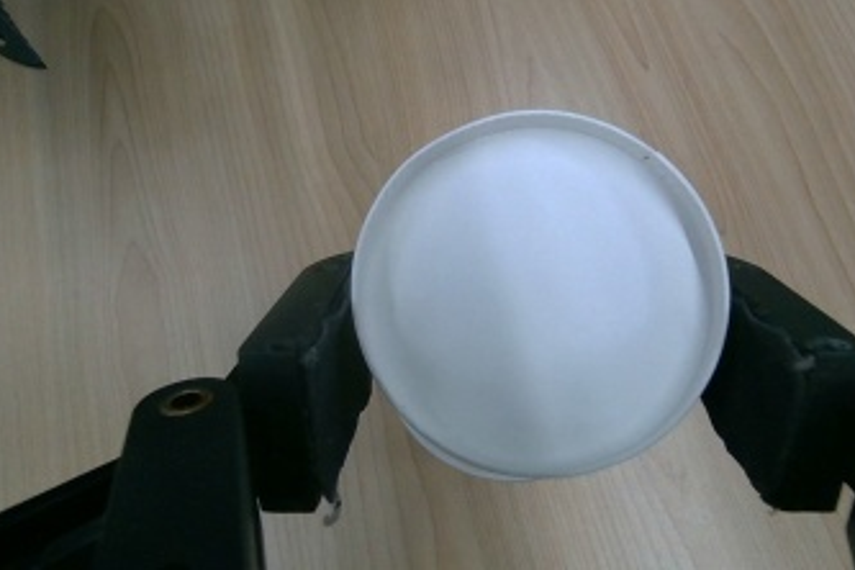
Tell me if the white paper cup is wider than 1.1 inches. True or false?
True
